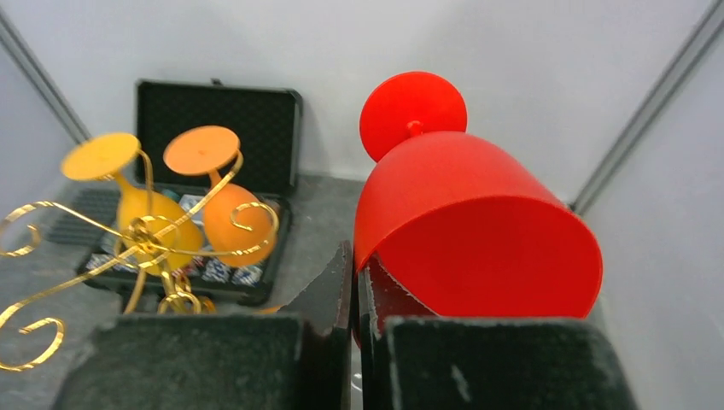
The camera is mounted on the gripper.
**For the spot at (200,132) and the spot at (458,152), which is farther from the camera?**
the spot at (200,132)

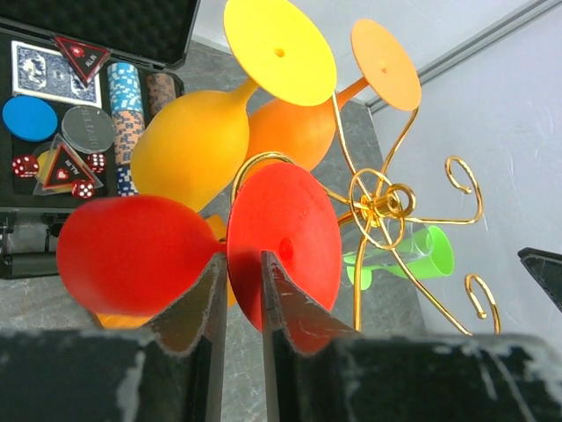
**For the spot at (51,75) and the spot at (208,164), which is farther from the camera?**
the spot at (51,75)

